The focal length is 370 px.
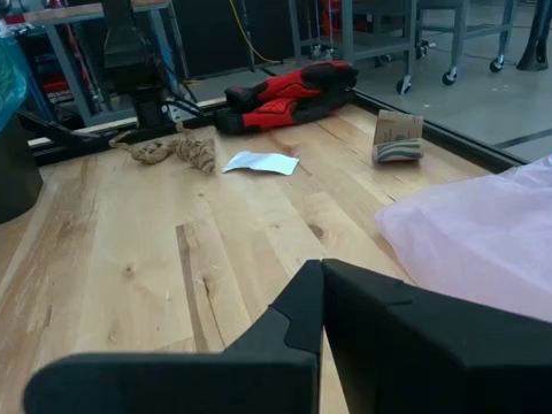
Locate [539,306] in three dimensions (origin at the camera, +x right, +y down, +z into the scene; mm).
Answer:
(155, 59, 213)

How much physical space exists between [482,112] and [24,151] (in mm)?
2885

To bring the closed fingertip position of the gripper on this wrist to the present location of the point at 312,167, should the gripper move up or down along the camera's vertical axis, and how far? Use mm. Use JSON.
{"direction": "up", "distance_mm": 73}

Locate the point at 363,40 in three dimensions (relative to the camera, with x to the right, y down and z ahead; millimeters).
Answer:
(817, -1544, 3434)

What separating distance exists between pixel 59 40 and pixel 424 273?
256.9cm

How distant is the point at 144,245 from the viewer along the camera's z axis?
40.6 centimetres

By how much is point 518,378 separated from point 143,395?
1.37 inches

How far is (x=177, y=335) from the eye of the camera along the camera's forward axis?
0.294 meters

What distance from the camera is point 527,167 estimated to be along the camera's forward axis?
338 millimetres

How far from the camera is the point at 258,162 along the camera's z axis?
53.0cm

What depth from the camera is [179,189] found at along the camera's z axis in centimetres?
50.6

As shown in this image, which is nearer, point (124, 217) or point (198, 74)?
point (124, 217)

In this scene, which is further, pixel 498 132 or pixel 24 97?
pixel 498 132

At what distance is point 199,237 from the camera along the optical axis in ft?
1.323

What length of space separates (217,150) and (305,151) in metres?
0.146

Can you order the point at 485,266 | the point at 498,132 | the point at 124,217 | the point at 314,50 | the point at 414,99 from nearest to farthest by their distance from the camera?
the point at 485,266 → the point at 124,217 → the point at 498,132 → the point at 414,99 → the point at 314,50

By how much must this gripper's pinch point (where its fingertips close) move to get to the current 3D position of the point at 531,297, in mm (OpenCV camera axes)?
(141, 35, 110)

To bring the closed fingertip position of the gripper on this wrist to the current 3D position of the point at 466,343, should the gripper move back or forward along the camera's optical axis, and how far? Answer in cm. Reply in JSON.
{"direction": "back", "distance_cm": 6.2}

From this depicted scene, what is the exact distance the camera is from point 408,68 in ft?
10.967

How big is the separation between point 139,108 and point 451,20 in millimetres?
3783

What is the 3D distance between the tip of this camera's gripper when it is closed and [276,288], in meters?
0.220

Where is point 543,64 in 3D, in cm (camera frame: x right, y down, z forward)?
(247.8, -131.6, 336.6)

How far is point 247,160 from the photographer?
54.2 centimetres

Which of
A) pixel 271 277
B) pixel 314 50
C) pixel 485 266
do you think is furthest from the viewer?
pixel 314 50

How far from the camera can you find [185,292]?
33.3cm

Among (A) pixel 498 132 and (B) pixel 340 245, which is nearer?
(B) pixel 340 245

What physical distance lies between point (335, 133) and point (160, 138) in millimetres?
326
